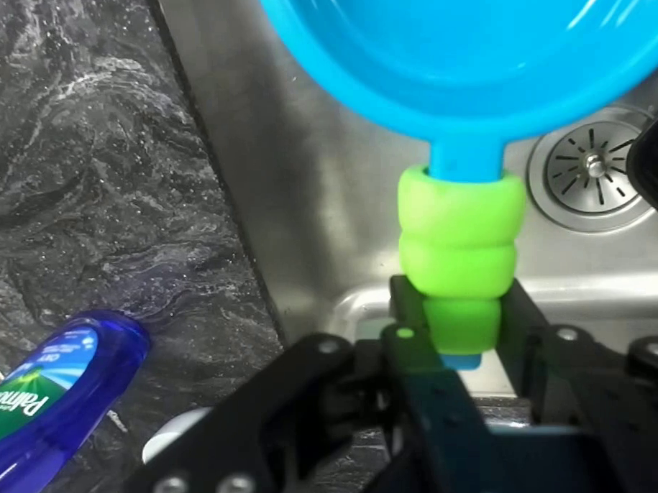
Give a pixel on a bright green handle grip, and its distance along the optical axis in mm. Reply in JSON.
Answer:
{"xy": [462, 231], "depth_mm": 145}

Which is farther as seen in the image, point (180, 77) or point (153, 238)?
point (153, 238)

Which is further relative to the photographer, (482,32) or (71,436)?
(71,436)

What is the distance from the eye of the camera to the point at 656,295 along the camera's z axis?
45.1 cm

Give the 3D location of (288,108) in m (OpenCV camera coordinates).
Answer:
(-0.036, -0.122, 0.469)

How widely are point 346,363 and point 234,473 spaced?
39mm

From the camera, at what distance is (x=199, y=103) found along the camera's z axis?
0.371 meters

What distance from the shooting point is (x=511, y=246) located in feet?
0.489

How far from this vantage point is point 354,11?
0.480ft

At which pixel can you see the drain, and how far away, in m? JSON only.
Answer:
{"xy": [590, 166], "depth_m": 0.445}

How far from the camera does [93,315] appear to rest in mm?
471

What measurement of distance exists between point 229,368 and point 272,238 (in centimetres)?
12.5

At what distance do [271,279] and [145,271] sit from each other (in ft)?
0.332

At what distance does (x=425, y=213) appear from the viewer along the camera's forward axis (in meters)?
0.148

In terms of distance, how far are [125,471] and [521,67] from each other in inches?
24.78

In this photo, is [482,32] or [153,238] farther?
[153,238]

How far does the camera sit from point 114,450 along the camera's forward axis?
598mm

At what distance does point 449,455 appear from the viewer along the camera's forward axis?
0.077m

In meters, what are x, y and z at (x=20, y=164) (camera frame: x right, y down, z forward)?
(-0.231, -0.062, 0.414)
